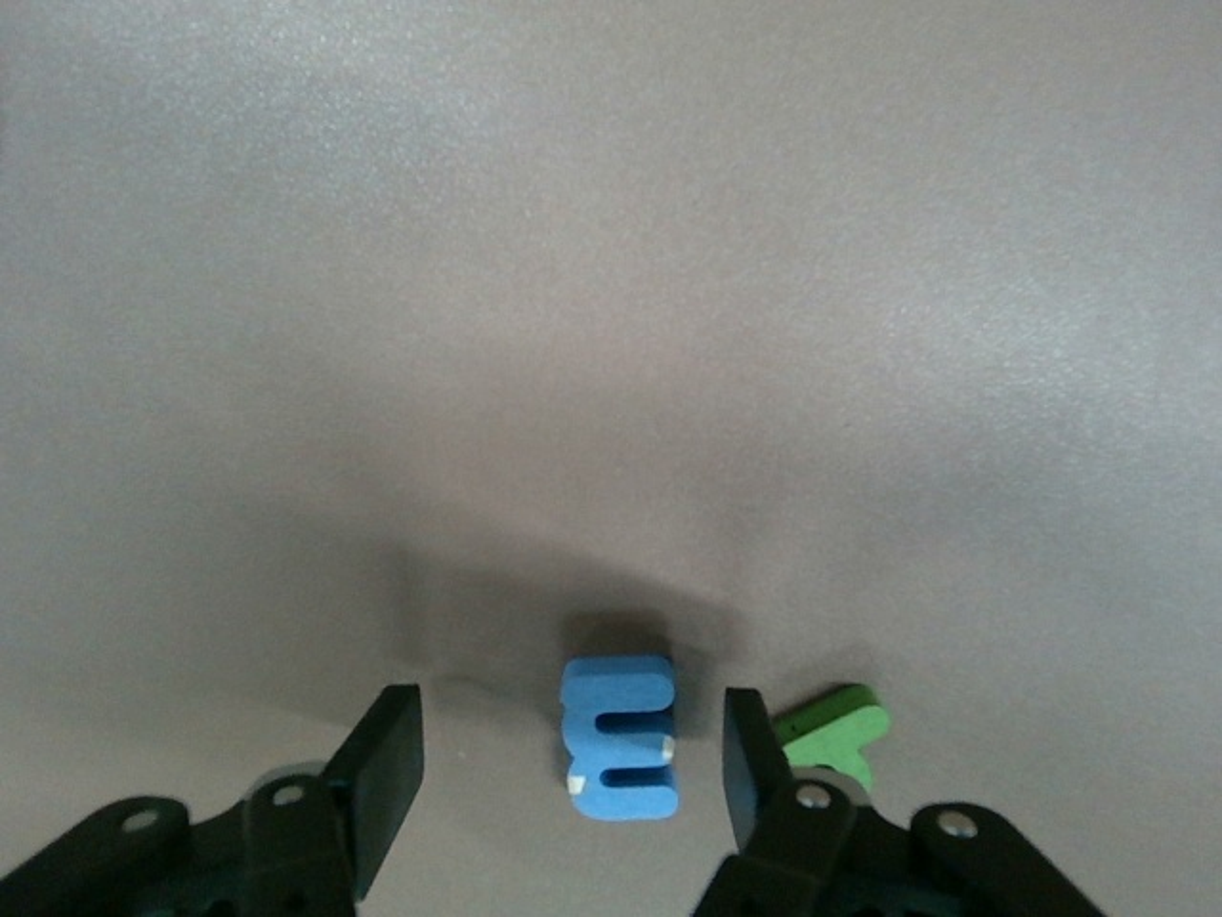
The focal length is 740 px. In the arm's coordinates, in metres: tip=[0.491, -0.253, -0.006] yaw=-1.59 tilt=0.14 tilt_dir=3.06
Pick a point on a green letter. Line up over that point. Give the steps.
Green letter: at (837, 736)
Where the gripper would land: (570, 746)
Gap right in the picture: about 0.058 m
Gap up in the picture: about 0.006 m
Picture right, in the arm's axes = (cos(yaw), sin(yaw)) = (cos(-1.59), sin(-1.59)) = (-0.019, -1.000)
Picture up, in the arm's axes = (-sin(yaw), cos(yaw)) = (1.000, -0.019)
Move = gap right * picture right + gap up * picture up = 0.058 * (-0.019, -1.000) + 0.006 * (1.000, -0.019) = (0.005, -0.058) m
New position = tip + move = (0.491, -0.253) + (0.005, -0.058) = (0.496, -0.311) m
Length of the move = sqrt(0.005^2 + (-0.058)^2) = 0.058 m
Lined up to begin with (within 0.02 m)? 0.058 >= 0.02, so no
